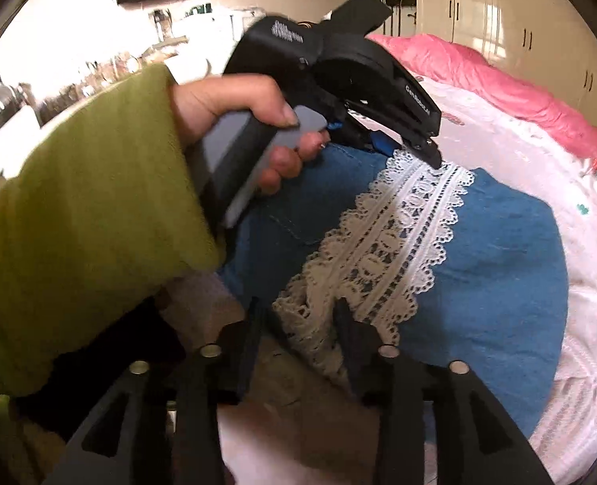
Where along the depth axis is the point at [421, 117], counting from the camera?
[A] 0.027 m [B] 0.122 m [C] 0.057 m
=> [B] 0.122 m
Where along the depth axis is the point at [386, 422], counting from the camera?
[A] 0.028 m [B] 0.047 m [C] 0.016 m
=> [B] 0.047 m
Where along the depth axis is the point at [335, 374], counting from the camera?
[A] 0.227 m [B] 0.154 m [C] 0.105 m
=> [C] 0.105 m
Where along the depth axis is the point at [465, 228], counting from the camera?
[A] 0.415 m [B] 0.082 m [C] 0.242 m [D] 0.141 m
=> [D] 0.141 m
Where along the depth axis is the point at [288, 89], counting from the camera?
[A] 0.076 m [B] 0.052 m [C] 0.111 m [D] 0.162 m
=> [C] 0.111 m
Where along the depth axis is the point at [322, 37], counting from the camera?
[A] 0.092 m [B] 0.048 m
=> [A] 0.092 m
